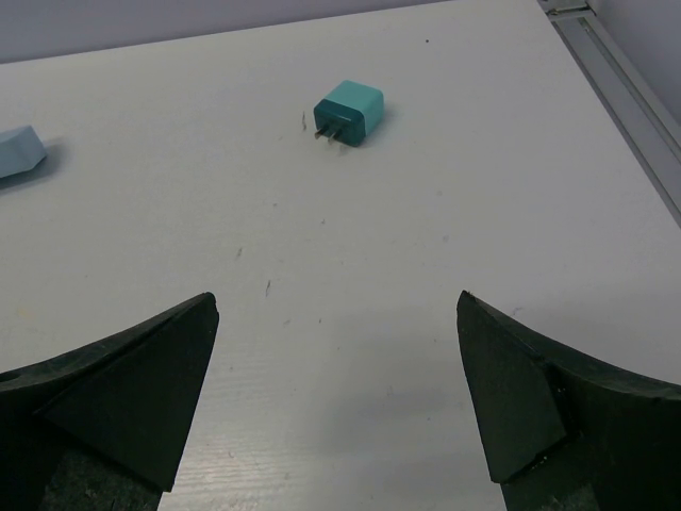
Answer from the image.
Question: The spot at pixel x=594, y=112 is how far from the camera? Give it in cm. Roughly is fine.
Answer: 34

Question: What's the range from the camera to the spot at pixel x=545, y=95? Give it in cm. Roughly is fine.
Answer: 36

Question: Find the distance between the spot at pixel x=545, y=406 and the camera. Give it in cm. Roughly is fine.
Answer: 8

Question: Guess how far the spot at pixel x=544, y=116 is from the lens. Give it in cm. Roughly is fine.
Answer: 34

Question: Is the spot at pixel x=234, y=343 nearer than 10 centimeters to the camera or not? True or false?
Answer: false

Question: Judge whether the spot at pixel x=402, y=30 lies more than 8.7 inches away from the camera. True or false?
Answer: true

